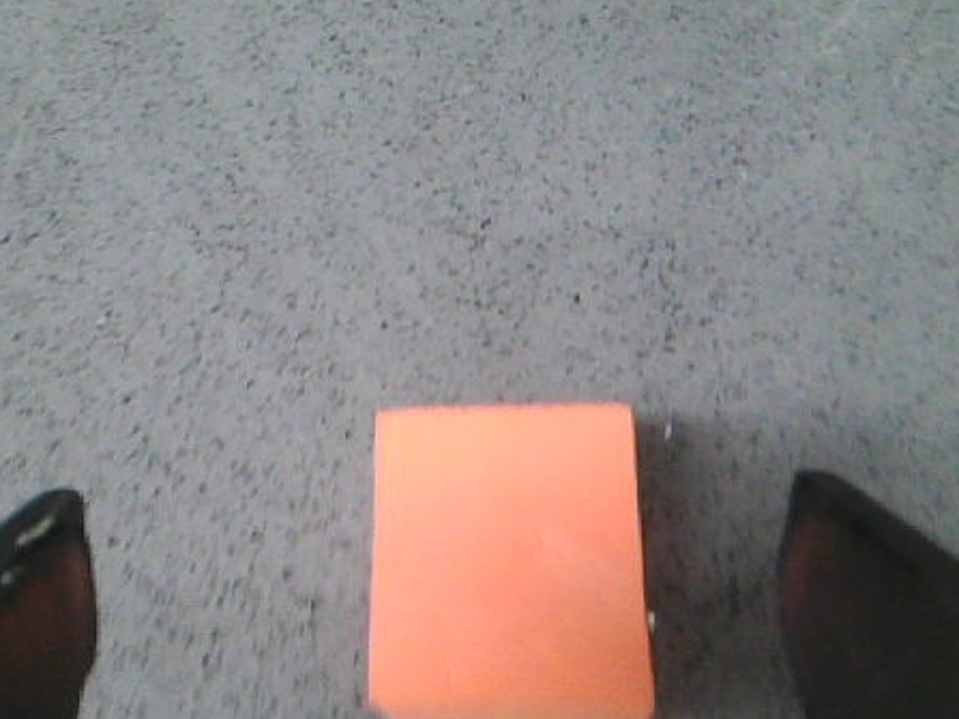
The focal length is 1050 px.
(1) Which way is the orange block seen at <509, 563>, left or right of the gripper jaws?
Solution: right
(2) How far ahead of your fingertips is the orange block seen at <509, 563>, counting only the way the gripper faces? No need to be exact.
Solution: 4 inches
